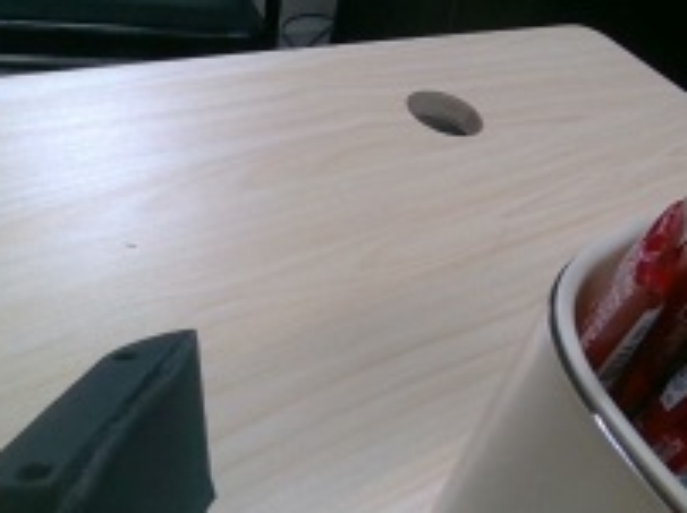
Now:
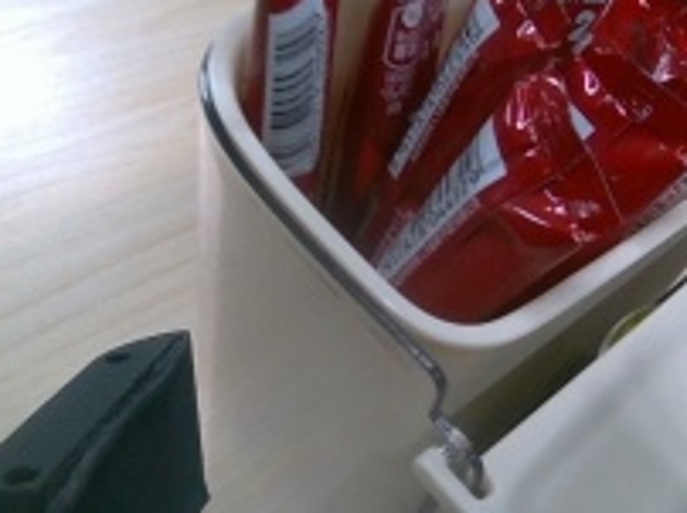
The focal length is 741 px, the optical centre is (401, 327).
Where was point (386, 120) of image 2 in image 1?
[661, 357]
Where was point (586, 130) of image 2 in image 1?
out of view
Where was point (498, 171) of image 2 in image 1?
out of view
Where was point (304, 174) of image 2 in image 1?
hidden
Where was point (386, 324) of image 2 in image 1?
out of view
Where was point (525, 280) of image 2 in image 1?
out of view
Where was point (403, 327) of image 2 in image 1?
out of view
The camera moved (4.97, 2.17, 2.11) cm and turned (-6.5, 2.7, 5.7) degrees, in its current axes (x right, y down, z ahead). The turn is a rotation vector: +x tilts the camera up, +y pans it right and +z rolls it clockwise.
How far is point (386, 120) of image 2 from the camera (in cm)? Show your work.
Same point in image 1: (661, 357)
Lens distortion: small
Corrected for the turn = (661, 357) rotated by (6.5, -2.7, -5.7) degrees = (621, 249)
Shift in x = 621 − 386 = 235 px
Pixels from centre = 621 − 401 = 220 px
Depth = (focal length × move right − pixels from centre × move ahead) ÷ shift = (741 × 4.97 − 220 × 2.11) ÷ 235 = (3682.77 − 464.2) ÷ 235 = 3218.57 ÷ 235 = 13.7 cm
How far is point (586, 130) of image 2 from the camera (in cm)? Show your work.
Same point in image 1: out of view, so can't triangulate
Depth ≈ 11.4 cm
